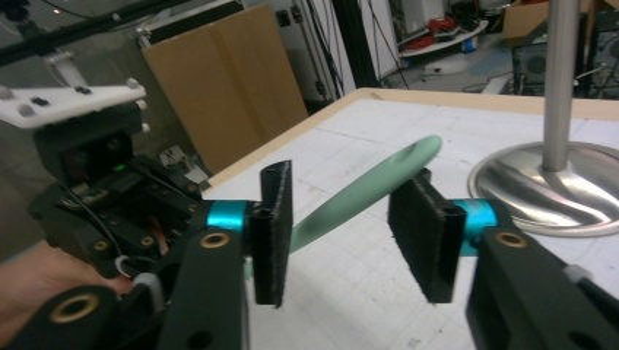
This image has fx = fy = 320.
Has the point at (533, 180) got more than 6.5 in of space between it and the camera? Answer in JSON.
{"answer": true}

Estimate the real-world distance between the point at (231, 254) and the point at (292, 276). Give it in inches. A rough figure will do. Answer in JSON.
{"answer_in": 11}

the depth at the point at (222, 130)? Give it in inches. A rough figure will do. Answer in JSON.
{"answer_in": 75}

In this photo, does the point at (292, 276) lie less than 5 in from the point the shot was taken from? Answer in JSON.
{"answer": false}

